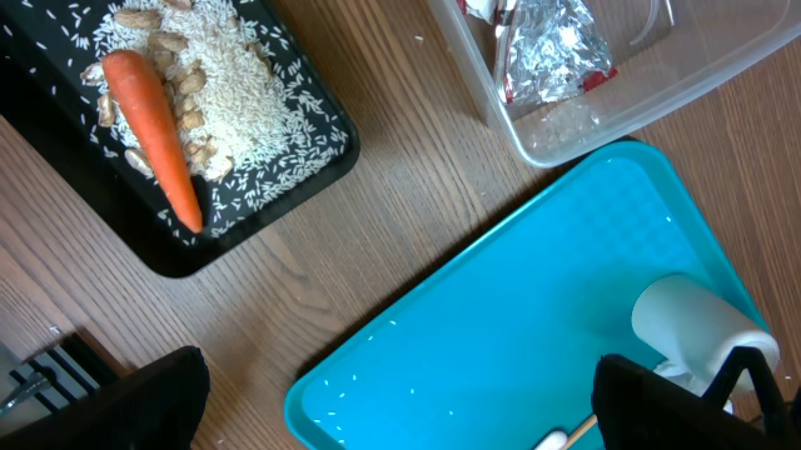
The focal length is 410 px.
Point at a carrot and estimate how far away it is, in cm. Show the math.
Pixel: (149, 131)
Edge pixels: (143, 149), (177, 130)
Apparent span = √((177 - 143)² + (149 - 130)²) = 39 px
True span ≈ 2.6 cm
Depth = focal length × true span / apparent span = 410 × 2.6 / 39 = 27.3 cm
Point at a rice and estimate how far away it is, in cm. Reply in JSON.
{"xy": [238, 86], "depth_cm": 29.5}
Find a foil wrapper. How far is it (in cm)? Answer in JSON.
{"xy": [558, 50], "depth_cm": 28.3}
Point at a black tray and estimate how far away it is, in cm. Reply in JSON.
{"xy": [313, 163], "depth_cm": 32.2}
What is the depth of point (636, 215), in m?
0.357
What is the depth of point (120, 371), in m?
0.371
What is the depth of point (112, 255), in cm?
33.6
